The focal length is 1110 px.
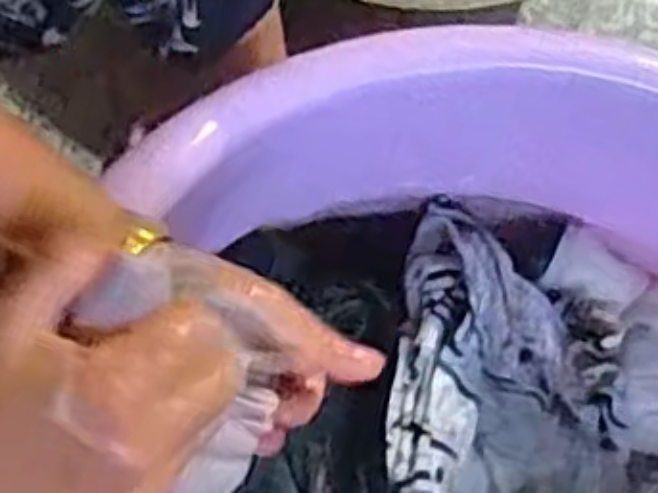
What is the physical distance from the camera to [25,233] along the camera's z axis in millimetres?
394

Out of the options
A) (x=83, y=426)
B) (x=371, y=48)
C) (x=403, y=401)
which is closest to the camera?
(x=83, y=426)

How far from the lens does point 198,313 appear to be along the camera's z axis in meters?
0.372

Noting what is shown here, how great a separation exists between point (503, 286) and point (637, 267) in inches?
3.71

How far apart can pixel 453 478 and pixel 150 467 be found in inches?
13.07

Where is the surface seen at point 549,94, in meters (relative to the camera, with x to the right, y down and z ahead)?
(0.117, -0.081, 0.594)

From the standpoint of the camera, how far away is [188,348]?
1.206 ft

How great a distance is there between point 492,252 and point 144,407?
35.5 cm

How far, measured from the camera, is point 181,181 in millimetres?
548

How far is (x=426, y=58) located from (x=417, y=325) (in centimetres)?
17.0

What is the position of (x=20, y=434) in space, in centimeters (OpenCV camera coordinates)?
(-9.6, 5.9, 34.8)

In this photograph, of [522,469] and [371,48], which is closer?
[371,48]

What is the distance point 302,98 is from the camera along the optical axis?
55.2cm

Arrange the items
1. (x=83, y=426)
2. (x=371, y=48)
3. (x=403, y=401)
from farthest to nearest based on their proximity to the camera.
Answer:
(x=403, y=401) → (x=371, y=48) → (x=83, y=426)

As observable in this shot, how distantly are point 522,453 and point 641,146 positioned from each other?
203 millimetres

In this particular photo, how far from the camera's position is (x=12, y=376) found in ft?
1.147

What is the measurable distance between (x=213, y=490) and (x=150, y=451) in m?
0.071

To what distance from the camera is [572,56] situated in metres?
0.585

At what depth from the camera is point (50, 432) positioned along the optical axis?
34.8 centimetres

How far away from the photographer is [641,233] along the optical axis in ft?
2.246

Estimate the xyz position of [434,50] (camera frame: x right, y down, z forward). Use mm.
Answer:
(54, -100, 567)
